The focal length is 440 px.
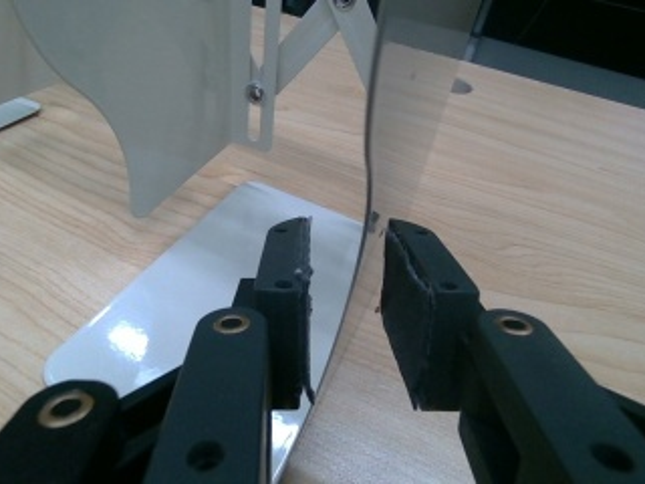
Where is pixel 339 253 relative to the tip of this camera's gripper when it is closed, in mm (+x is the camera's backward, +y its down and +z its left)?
(-91, -1, -2)

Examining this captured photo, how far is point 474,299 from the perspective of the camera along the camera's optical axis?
0.073 meters

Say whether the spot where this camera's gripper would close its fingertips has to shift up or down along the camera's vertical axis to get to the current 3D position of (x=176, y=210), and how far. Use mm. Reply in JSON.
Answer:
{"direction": "up", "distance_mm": 22}

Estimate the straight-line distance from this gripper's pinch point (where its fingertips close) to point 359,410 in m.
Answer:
0.059

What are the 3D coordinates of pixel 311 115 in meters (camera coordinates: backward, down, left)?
(-0.311, -0.089, 0.008)

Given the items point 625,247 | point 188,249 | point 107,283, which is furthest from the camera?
point 625,247

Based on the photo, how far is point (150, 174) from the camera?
19.3cm

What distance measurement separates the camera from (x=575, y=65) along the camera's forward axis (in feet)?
5.169

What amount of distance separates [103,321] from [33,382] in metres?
0.029

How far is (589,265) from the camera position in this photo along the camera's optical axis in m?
0.225

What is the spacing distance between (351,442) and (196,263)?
0.095 m

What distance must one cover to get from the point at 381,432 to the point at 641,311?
146 mm

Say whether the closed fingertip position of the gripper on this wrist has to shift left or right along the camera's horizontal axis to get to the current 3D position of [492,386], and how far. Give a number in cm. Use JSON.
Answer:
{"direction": "right", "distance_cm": 1.8}

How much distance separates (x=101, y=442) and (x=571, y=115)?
44.0 centimetres

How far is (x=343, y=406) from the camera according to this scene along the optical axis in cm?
14.5

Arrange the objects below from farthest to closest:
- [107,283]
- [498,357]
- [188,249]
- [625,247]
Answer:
[625,247], [188,249], [107,283], [498,357]

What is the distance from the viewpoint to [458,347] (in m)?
0.075

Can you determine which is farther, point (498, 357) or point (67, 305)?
point (67, 305)

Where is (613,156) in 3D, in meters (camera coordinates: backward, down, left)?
(-0.336, -0.065, -0.221)

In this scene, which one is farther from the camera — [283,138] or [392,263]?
[283,138]

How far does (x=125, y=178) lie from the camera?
8.80 inches

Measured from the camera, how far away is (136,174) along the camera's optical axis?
0.186 meters

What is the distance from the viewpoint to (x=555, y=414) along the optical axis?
0.052 meters

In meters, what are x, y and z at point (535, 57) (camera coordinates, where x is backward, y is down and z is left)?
(-1.617, -0.678, -0.780)

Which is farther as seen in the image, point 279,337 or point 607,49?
point 607,49

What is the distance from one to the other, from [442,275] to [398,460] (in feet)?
0.270

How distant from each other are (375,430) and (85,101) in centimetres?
26.8
